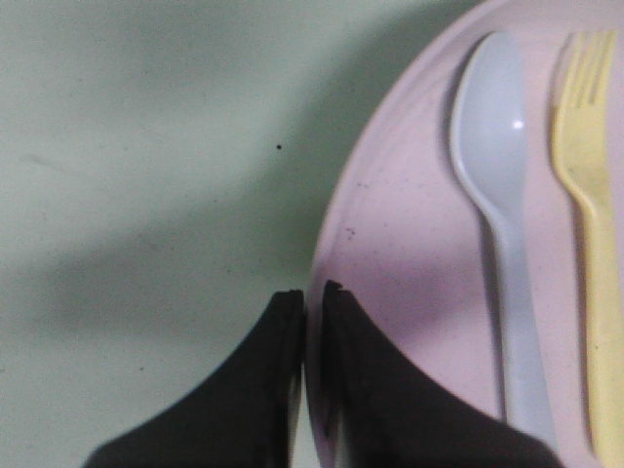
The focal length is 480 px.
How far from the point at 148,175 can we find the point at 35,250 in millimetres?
39

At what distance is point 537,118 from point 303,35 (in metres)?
0.087

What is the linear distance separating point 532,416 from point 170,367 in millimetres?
129

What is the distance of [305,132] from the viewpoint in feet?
0.545

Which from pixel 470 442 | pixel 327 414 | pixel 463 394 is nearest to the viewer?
pixel 470 442

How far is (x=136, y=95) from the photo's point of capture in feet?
0.499

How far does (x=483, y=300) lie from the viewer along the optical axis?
16.8 centimetres

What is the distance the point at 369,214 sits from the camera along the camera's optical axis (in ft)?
0.493

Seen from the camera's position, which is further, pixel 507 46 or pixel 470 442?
pixel 507 46

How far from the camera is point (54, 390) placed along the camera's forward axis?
142 millimetres

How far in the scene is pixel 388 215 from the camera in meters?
0.153

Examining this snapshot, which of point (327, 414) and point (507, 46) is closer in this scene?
point (327, 414)

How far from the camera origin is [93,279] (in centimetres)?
14.6

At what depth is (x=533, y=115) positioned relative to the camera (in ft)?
0.557

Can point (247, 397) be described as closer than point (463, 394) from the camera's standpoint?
Yes

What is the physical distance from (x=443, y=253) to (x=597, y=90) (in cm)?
8.1

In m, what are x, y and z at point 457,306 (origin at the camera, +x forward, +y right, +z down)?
(0.164, 0.050, 0.032)

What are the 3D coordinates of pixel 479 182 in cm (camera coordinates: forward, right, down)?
(16.1, 5.6, -1.0)

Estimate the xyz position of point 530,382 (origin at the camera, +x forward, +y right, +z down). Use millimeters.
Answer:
(173, 78, 61)

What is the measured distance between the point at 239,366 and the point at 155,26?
4.66 inches

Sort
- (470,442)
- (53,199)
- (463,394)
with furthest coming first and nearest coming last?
(463,394)
(53,199)
(470,442)

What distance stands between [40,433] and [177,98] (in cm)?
10.9

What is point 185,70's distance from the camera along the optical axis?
0.156 metres
